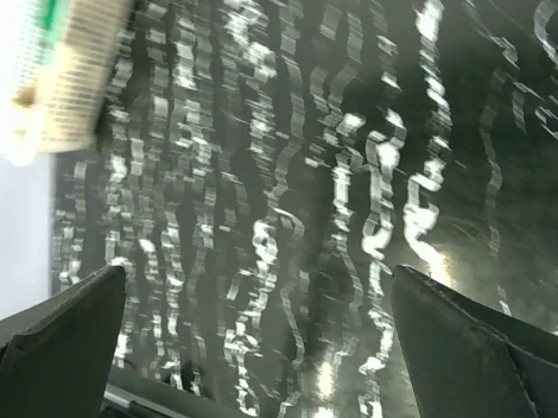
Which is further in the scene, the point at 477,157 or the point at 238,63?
the point at 238,63

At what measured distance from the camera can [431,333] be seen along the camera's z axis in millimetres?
115

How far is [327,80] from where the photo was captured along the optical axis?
1.440 feet

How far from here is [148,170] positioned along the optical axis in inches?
24.82

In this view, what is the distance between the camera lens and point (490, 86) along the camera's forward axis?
341mm

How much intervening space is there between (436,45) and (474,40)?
0.03m

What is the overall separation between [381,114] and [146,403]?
0.48 m

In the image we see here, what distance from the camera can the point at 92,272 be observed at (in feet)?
2.39

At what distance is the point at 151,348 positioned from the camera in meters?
0.61

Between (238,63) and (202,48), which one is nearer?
(238,63)

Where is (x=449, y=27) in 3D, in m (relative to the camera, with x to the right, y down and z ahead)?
(0.132, -0.140, 0.364)

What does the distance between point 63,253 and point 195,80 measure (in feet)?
1.40

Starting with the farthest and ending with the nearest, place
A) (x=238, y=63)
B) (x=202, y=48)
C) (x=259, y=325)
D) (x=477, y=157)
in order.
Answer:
(x=202, y=48)
(x=238, y=63)
(x=259, y=325)
(x=477, y=157)

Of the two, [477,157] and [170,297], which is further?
[170,297]

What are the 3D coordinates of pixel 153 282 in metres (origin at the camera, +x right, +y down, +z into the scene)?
(-0.167, 0.097, 0.612)

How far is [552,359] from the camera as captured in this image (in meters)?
0.07

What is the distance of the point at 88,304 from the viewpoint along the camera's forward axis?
0.11 metres

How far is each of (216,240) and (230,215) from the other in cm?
3.6

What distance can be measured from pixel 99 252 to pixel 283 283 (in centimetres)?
37.8

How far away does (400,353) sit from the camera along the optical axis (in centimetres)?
37.7

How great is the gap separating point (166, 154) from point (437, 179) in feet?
1.19

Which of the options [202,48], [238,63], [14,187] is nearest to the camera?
[238,63]

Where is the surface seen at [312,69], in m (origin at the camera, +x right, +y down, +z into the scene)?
(0.032, -0.134, 0.451)
